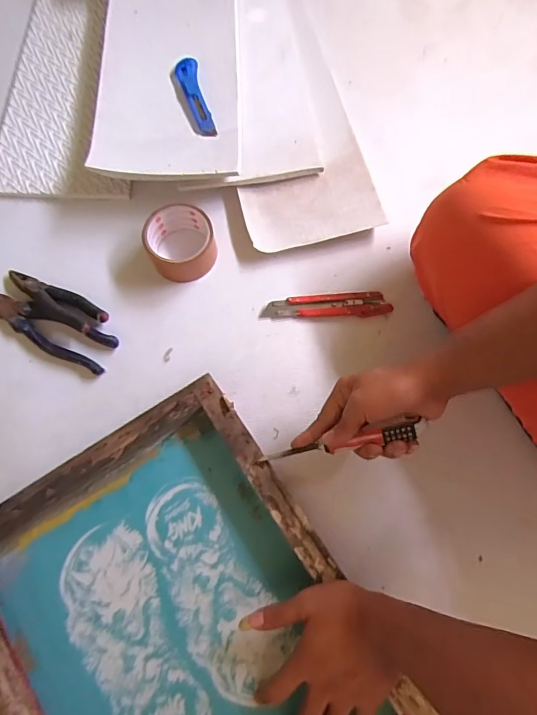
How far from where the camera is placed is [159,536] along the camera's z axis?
1.604 feet

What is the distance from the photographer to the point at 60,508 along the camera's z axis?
48.1 centimetres

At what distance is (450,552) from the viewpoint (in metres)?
0.49

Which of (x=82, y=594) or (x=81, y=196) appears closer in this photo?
(x=82, y=594)

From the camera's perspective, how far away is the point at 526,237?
413 mm

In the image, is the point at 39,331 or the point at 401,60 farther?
the point at 401,60

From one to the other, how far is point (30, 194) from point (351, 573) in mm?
626

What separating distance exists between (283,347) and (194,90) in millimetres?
373

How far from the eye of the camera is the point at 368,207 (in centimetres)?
57.4

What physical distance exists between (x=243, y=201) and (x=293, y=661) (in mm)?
536

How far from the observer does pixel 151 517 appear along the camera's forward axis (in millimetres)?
495

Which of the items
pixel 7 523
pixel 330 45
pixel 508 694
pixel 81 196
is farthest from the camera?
pixel 330 45

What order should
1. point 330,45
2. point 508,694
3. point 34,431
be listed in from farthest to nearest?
point 330,45, point 34,431, point 508,694

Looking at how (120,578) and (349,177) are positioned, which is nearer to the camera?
(120,578)

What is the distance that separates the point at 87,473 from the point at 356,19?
77.7cm

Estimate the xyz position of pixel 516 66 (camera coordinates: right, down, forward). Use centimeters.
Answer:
(38.4, -45.2, 66.8)

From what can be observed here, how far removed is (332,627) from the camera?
40.3 cm

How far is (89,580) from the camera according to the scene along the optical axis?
473mm

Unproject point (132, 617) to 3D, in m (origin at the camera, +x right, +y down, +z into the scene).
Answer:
(-0.147, 0.280, 0.464)

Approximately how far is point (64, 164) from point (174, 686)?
0.65 meters

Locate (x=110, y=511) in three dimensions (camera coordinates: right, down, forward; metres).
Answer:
(-0.182, 0.177, 0.495)

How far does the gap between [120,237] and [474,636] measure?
22.67 inches

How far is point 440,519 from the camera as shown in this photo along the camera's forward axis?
0.50 m
